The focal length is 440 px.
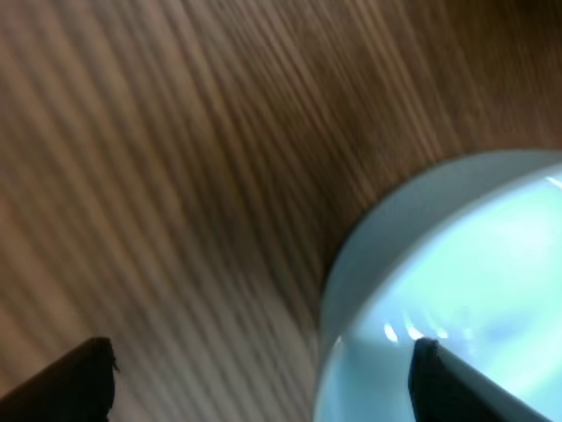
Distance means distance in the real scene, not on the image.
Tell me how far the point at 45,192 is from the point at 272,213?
0.216 feet

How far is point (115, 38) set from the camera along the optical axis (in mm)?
110

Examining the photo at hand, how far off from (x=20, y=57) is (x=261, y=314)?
0.102 meters

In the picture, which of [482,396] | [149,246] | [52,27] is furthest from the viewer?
[149,246]

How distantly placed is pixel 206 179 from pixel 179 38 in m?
0.039

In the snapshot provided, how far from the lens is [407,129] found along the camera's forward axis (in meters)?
0.127

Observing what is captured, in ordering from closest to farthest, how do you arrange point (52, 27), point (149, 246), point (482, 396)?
point (482, 396) < point (52, 27) < point (149, 246)

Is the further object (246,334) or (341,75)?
(246,334)

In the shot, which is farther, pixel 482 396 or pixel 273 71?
pixel 273 71

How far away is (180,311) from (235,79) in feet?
0.248

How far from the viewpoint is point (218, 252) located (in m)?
0.136

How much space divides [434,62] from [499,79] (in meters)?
0.020

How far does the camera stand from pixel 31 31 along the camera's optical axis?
10.7 cm

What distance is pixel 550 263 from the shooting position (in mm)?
137

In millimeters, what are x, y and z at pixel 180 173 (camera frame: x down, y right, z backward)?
(-11, -29, -125)

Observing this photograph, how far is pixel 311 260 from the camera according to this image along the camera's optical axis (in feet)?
0.460

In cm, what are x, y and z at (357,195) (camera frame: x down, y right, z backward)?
(-0.5, 2.3, -13.3)

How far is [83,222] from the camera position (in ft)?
0.419

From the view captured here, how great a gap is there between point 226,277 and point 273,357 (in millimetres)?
36

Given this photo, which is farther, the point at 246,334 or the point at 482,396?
the point at 246,334

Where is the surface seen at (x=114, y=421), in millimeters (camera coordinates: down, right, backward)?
(76, -61, -157)

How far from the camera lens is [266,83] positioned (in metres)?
0.118

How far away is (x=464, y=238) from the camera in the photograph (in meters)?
0.131
